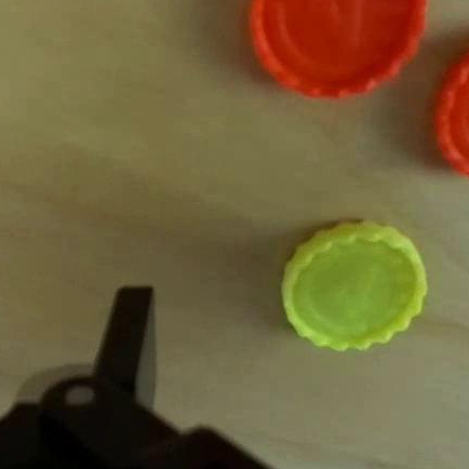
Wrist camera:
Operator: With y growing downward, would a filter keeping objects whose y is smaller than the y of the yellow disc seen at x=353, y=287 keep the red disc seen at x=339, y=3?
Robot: yes
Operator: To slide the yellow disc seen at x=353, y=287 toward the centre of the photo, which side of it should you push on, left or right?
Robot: right
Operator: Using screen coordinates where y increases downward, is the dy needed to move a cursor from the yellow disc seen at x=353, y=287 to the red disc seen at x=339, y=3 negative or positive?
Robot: negative
